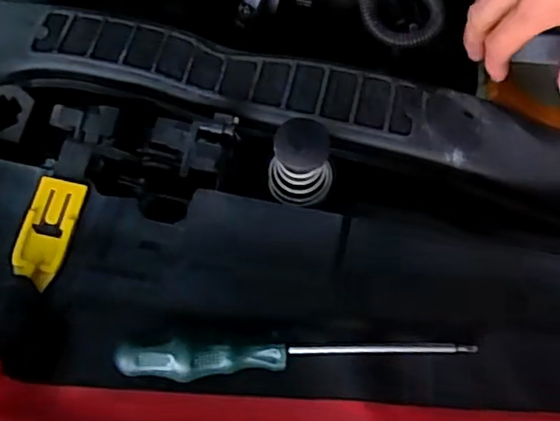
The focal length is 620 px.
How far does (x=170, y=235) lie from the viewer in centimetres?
37.3

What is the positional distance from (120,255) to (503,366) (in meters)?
0.22

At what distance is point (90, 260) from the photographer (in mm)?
365

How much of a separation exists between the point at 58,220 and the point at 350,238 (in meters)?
0.17

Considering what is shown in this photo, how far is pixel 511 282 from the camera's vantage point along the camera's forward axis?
0.36m

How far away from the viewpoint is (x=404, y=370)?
1.059 feet

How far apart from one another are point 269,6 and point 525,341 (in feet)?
1.05

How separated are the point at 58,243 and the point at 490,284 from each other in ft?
0.82

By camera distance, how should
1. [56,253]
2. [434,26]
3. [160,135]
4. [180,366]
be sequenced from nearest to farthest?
[180,366] < [56,253] < [160,135] < [434,26]

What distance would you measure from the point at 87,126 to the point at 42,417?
0.19 m

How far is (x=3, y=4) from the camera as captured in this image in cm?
46.9

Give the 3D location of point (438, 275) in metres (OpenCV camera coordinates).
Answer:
(0.093, 0.038, 0.362)

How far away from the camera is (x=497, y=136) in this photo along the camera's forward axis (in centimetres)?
42.8

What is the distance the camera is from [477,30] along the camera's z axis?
0.42 m

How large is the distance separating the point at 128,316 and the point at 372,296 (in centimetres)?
13.2

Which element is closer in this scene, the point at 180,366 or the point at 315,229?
the point at 180,366

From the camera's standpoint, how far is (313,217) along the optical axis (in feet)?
1.24

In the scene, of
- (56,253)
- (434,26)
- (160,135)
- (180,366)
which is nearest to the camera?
(180,366)

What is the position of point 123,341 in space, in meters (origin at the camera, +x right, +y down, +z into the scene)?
(-0.077, 0.064, 0.313)

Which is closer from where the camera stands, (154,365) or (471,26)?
(154,365)

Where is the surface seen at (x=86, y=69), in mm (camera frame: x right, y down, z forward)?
(-140, -102, 450)

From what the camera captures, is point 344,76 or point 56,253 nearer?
point 56,253

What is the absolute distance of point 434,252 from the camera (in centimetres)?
37.3
